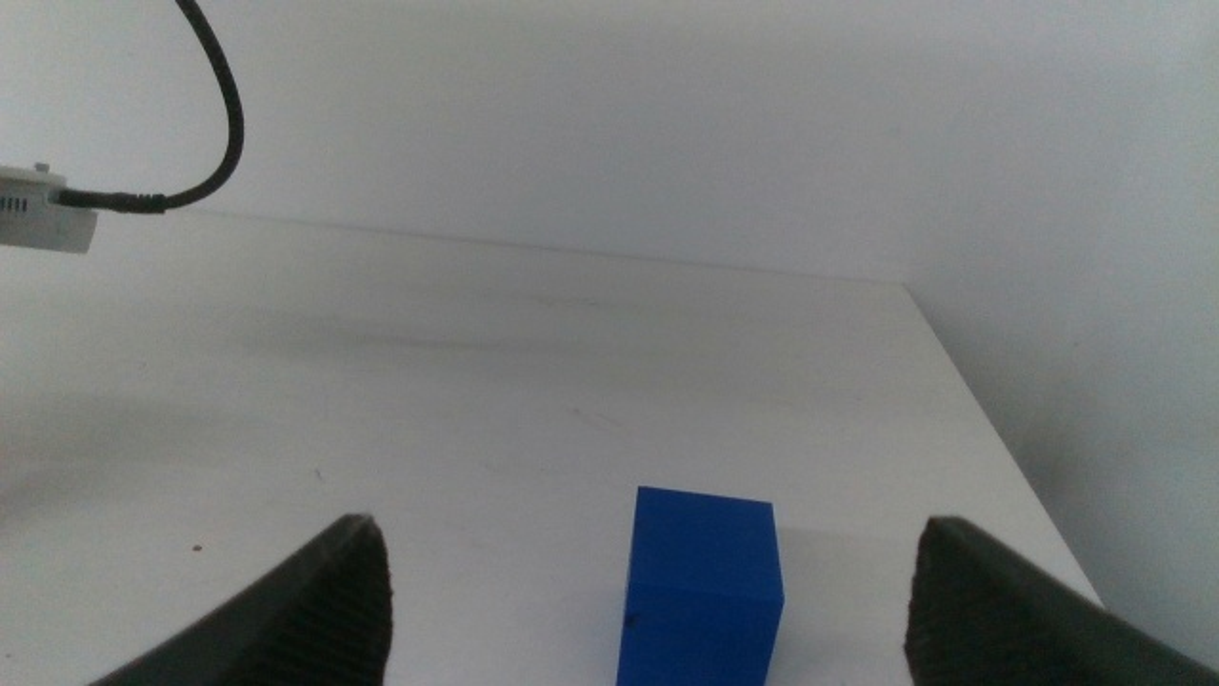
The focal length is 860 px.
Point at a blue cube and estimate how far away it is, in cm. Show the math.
Position in the image: (705, 584)
Opposite edges: (626, 585), (783, 603)
Apparent span = √((783 − 626)² + (603 − 585)²) = 158 px
Physical span ≈ 4.8 cm
Distance from the camera = focal length × physical span ÷ apparent span = 860 × 4.8 ÷ 158 = 26.1 cm
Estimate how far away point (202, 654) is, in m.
0.080
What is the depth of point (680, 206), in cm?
63.4
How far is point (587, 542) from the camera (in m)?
0.355
